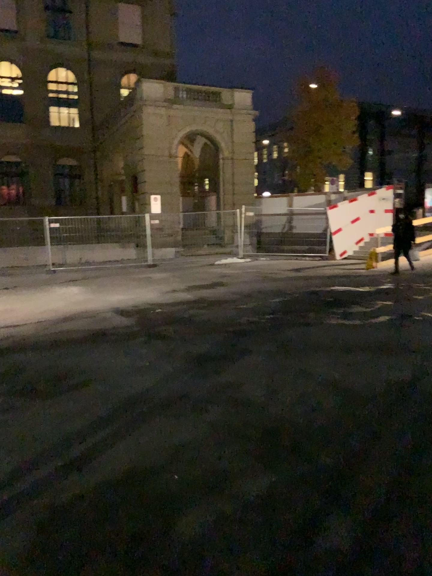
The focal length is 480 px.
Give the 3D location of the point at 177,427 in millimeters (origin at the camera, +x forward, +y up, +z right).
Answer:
(3514, -1071, -274)

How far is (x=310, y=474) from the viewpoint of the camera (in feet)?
9.10

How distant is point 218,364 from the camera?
16.2ft

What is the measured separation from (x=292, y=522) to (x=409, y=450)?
1085 mm

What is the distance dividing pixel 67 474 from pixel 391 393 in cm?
257

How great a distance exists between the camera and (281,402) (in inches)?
153

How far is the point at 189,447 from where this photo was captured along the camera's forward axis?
319 cm

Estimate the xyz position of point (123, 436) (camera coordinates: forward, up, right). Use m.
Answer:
(3.40, -1.10, -0.65)

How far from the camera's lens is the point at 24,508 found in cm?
258

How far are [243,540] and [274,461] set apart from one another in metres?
0.74

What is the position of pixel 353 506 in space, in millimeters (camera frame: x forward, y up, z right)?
(2459, -1155, 710)

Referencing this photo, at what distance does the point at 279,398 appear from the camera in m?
3.97

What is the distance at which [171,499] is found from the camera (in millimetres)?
2602

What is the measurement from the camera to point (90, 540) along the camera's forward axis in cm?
230

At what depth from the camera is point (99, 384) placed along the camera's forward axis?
448 centimetres

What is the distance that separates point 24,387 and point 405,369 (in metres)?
3.57
